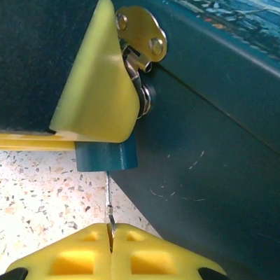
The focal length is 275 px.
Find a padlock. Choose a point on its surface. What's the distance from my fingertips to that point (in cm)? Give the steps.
Where the fingertips would meet: at (111, 238), depth ≈ 9.3 cm
Padlock: at (105, 156), depth ≈ 8.4 cm
Forward = object depth - fingertip depth = 8.4 - 9.3 = -0.9 cm
Right of the fingertips ≈ -0.2 cm
Down from the fingertips ≈ -2.9 cm
Straight-line distance = √(forward² + right² + down²) = √((-0.9)² + (-0.2)² + (-2.9)²) = 3.0 cm
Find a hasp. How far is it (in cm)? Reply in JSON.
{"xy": [143, 30], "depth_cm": 7.8}
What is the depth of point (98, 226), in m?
0.09
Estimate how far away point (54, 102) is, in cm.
5.3
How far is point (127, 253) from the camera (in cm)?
7.1
